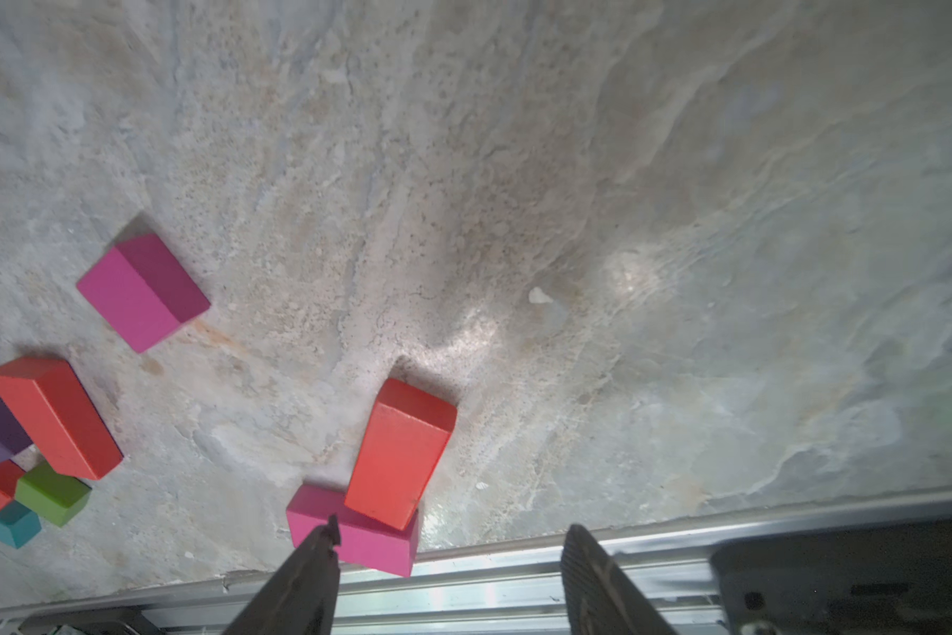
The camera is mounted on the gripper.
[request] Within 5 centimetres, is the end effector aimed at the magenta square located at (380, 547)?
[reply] Nope.
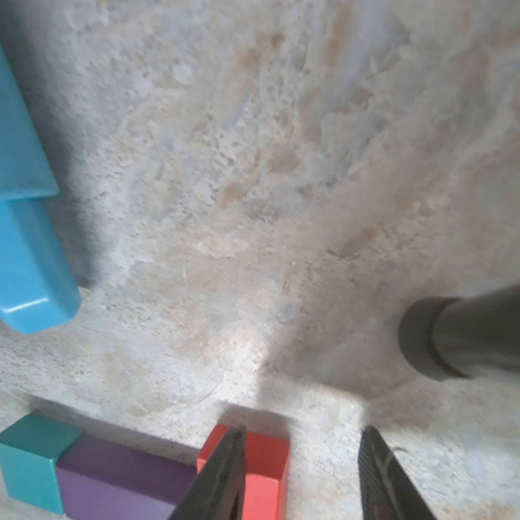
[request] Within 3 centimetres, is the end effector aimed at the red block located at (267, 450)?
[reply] Yep.
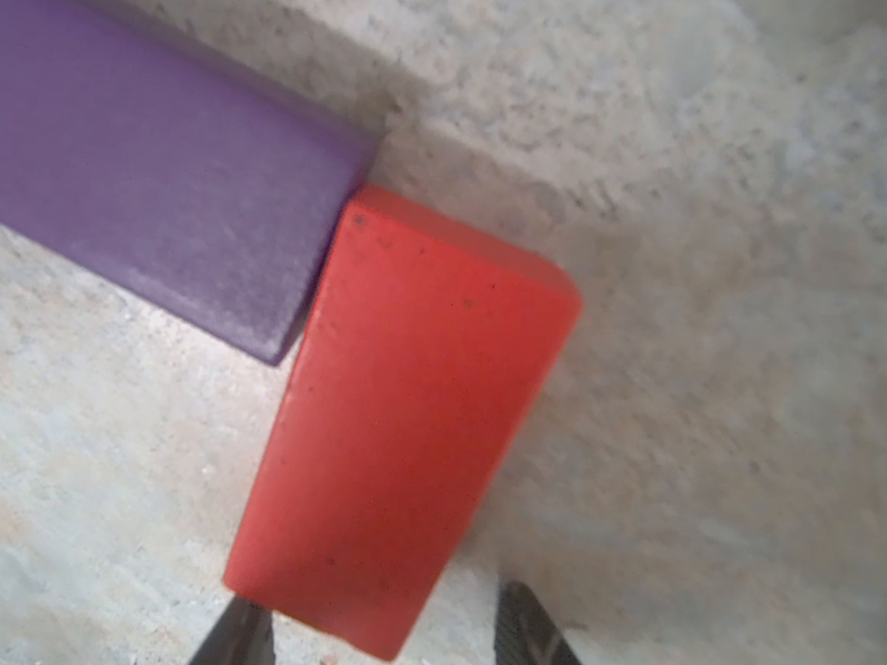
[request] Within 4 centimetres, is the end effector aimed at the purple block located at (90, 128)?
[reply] Nope.
